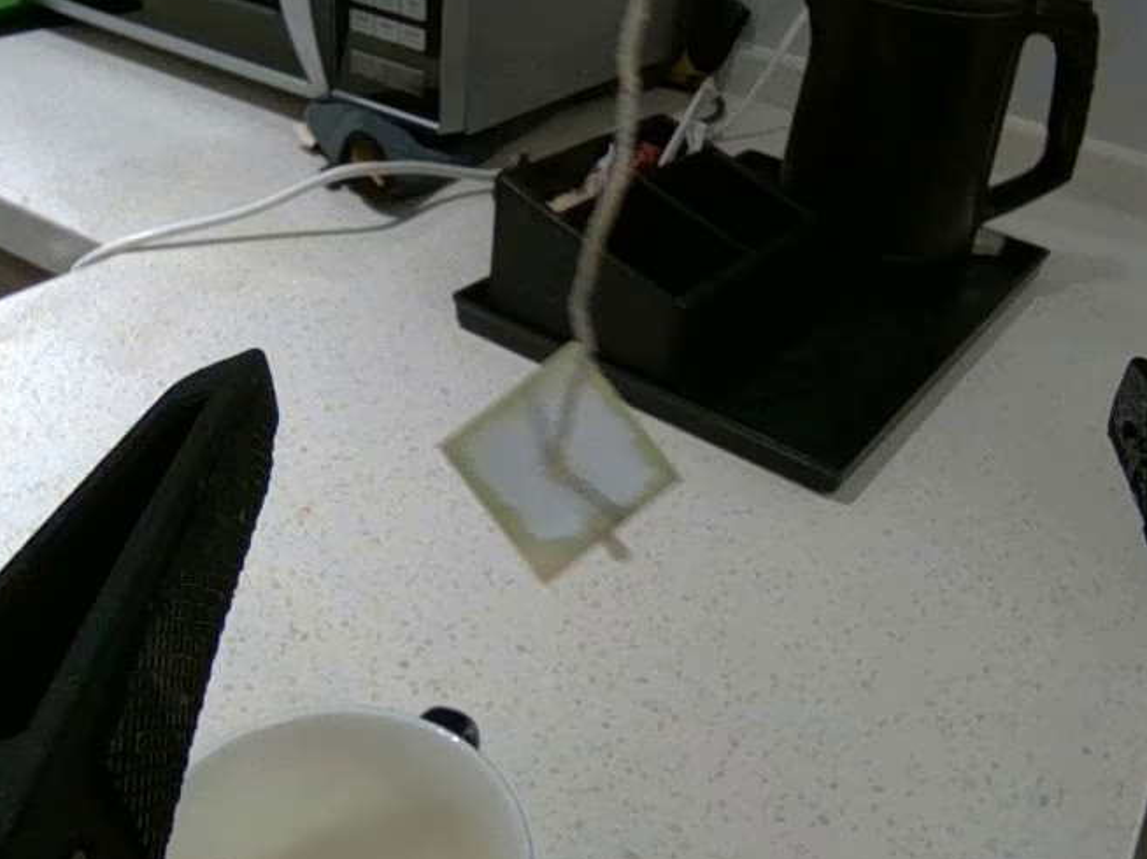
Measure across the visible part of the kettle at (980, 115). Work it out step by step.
True span ≈ 18.1 cm
Endpoints: (799, 97), (1084, 126)
Apparent span = √((1084 - 799)² + (126 - 97)²) = 286 px
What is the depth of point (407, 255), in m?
0.71
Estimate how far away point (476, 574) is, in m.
0.48
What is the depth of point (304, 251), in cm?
69.8
